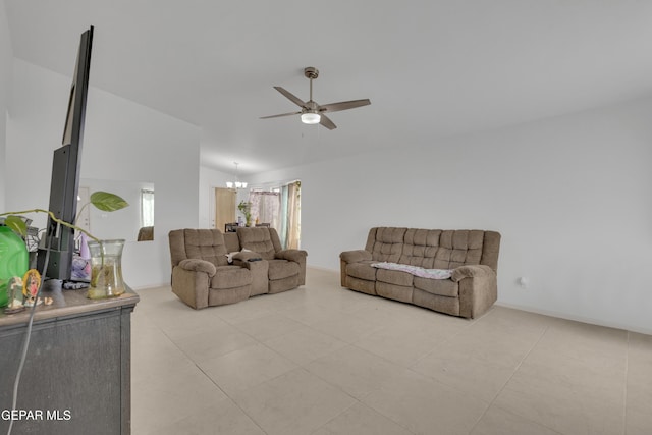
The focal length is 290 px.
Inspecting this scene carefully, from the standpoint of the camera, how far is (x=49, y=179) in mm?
3711

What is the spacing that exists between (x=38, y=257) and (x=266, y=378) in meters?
1.56

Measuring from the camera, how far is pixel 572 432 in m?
1.59

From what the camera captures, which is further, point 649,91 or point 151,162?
point 151,162

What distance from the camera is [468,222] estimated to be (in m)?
4.18

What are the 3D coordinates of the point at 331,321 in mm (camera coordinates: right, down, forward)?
(62, 1151, 3164)

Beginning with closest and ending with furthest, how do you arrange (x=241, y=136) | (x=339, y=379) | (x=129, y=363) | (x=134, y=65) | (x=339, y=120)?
(x=129, y=363) < (x=339, y=379) < (x=134, y=65) < (x=339, y=120) < (x=241, y=136)

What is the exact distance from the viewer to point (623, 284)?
3039 millimetres

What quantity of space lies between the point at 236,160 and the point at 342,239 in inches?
135

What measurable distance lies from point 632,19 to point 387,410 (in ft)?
10.2

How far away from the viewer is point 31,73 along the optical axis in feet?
11.7

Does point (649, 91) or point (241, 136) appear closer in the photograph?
point (649, 91)

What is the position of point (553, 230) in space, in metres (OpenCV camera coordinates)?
(2.77, 0.16, 3.47)

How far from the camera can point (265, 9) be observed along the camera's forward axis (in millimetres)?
2295

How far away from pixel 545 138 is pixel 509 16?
2040 millimetres

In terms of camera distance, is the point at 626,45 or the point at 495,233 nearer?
the point at 626,45

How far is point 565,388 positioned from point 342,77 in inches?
129

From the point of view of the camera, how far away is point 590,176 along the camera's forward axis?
3.23m

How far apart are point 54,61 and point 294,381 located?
4570 millimetres

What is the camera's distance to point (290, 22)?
2.40 metres

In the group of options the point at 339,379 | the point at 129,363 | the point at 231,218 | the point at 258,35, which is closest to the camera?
the point at 129,363

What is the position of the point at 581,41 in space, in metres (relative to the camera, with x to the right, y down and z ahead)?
(2.00, -1.38, 2.24)

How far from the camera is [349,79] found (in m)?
3.12
